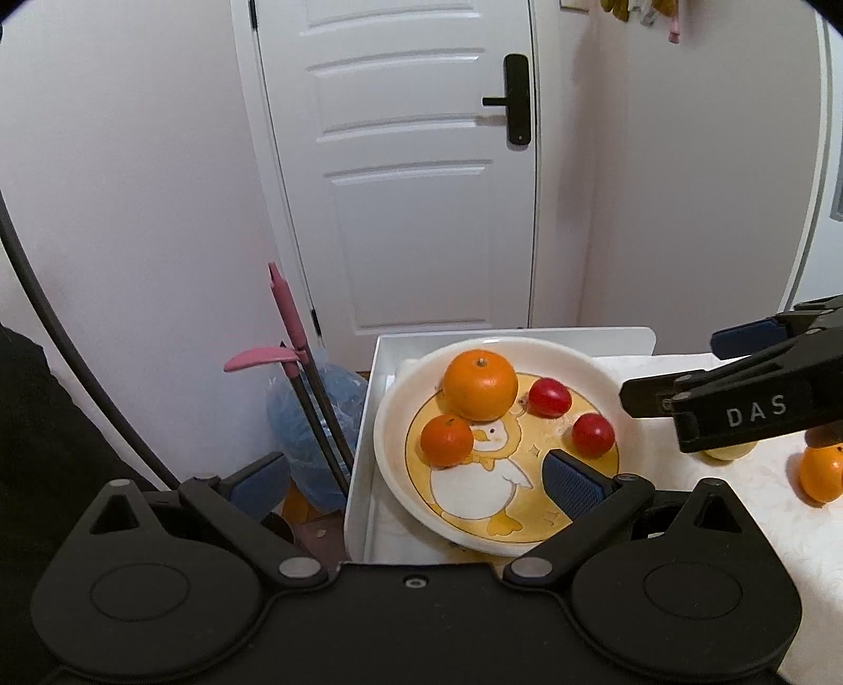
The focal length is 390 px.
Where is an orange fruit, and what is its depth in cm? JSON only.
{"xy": [478, 383], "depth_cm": 28.9}
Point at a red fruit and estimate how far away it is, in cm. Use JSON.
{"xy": [548, 398], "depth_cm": 29.7}
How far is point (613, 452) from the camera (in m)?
0.270
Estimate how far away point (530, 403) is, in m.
0.305
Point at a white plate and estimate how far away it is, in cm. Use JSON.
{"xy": [537, 358], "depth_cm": 33.9}
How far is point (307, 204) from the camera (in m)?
1.115
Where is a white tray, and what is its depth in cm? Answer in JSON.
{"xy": [382, 534], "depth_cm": 23.9}
